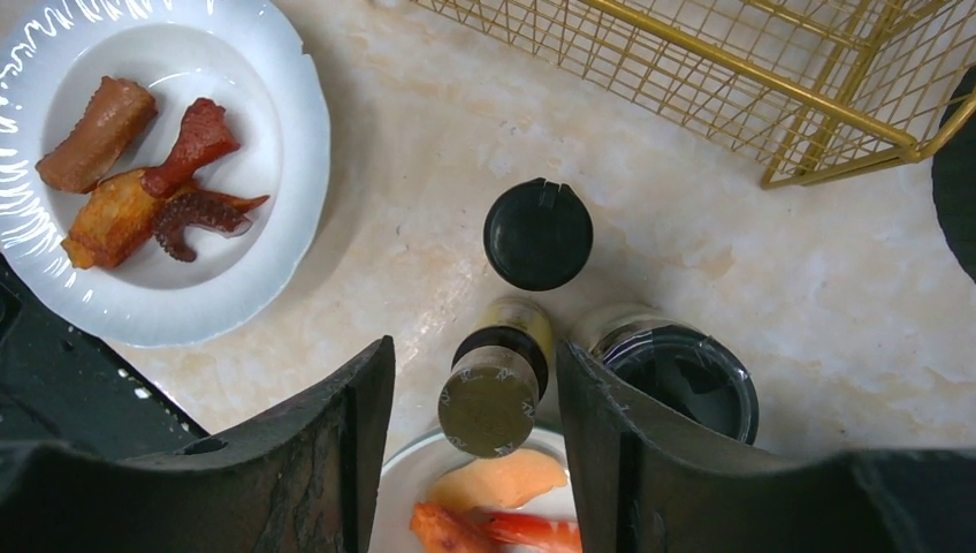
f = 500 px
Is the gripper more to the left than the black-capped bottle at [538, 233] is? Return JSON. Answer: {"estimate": true}
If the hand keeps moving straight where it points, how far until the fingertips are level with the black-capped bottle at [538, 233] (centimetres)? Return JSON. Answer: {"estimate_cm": 5}
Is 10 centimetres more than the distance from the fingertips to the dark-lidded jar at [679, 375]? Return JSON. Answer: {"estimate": true}
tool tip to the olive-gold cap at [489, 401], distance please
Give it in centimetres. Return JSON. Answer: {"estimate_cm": 2}
